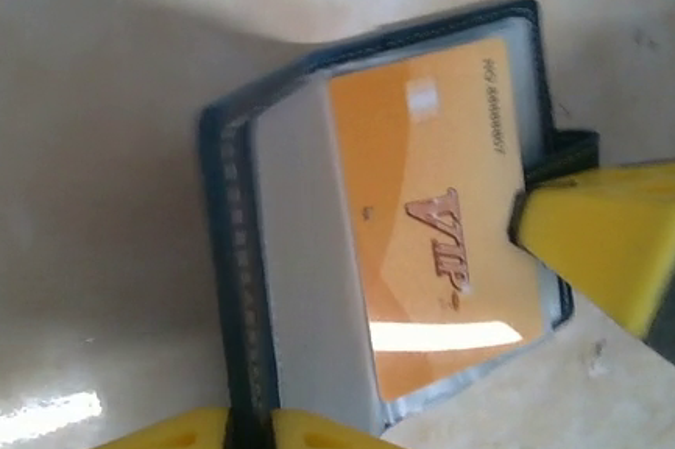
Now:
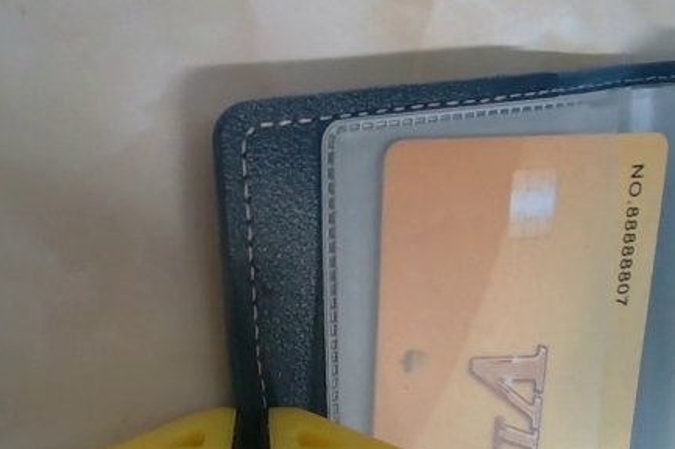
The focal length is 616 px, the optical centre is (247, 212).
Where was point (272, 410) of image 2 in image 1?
on the gripper
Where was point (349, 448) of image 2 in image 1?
on the gripper
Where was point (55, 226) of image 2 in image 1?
out of view
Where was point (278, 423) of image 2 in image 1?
on the gripper
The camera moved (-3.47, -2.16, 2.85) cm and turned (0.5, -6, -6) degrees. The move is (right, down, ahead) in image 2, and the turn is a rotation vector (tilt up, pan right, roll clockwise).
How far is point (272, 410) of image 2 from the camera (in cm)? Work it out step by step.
In image 1: it moves with the camera, so can't triangulate
Estimated depth ≈ 8.8 cm
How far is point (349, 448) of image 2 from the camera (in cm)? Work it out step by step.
In image 1: it moves with the camera, so can't triangulate
Estimated depth ≈ 7.6 cm
